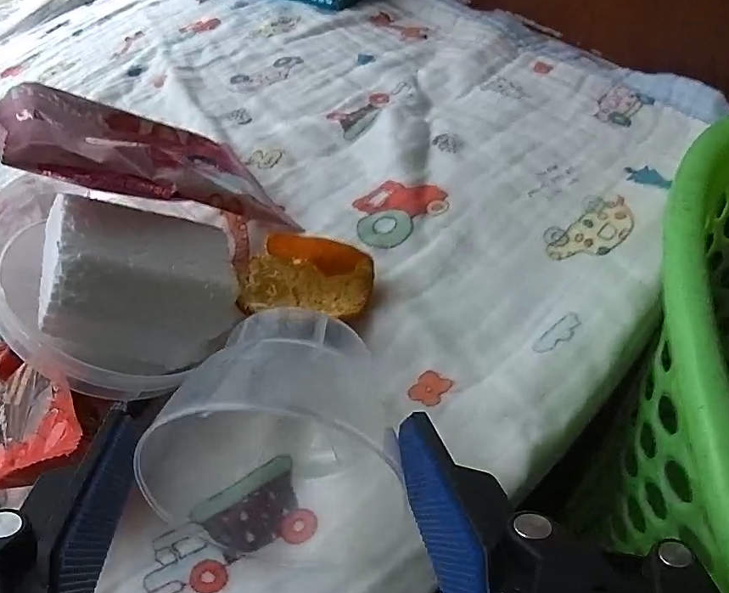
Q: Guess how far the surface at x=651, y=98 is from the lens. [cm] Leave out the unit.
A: 25.3
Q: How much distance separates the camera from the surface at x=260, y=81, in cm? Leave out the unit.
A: 30.3
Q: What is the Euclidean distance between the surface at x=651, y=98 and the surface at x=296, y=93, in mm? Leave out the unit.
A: 210
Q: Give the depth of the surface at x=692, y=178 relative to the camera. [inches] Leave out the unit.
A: 5.7
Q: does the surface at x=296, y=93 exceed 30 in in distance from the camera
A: No
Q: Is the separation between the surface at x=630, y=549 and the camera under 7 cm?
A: No
